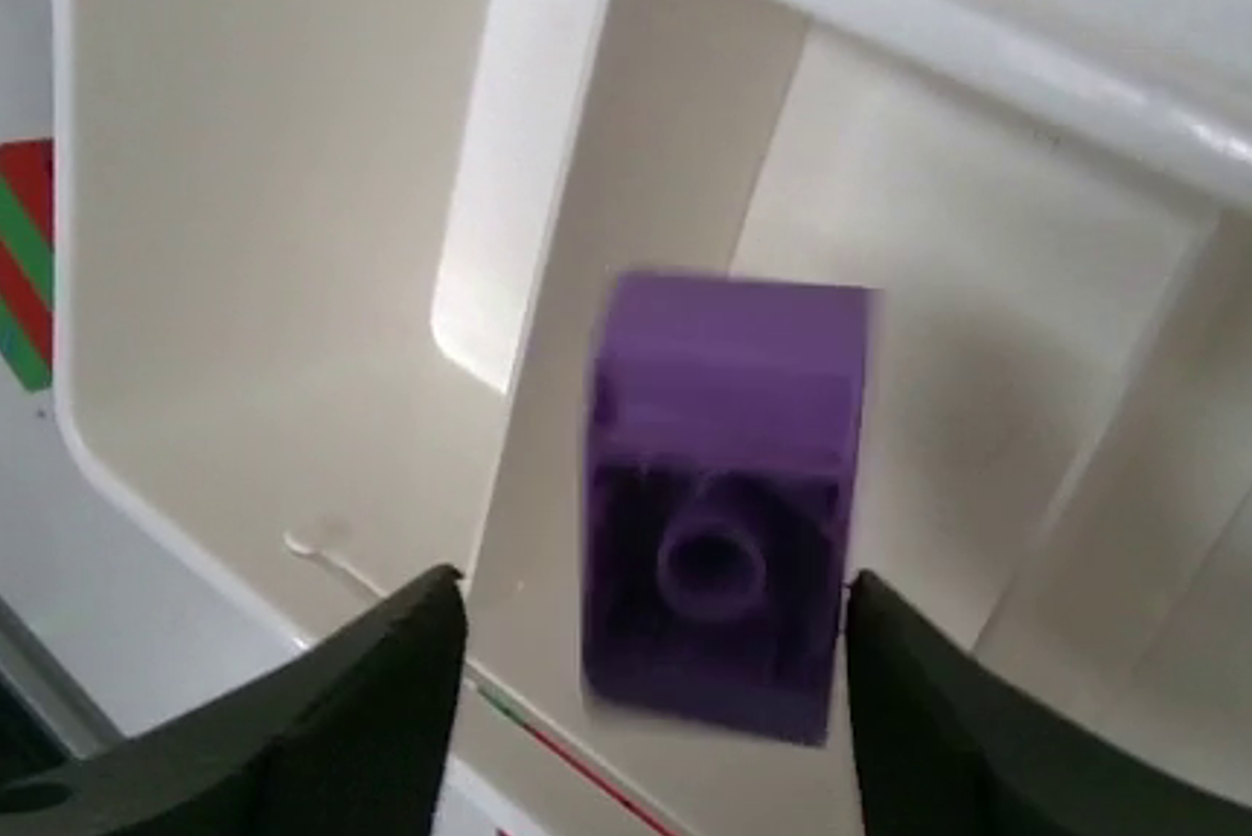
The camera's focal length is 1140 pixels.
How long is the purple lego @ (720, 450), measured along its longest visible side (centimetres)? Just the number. 5.6
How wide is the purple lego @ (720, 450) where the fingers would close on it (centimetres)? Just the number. 3.2
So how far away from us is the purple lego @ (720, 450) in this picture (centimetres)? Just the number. 13.3
